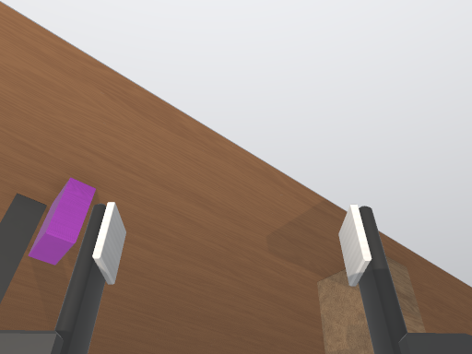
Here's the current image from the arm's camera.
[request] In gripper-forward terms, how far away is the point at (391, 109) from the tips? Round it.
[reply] Roughly 0.10 m
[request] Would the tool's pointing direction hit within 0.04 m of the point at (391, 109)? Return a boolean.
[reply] False
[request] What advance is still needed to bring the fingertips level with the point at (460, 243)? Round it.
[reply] Roughly 0.09 m
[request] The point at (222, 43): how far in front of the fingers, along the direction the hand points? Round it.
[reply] Roughly 0.10 m
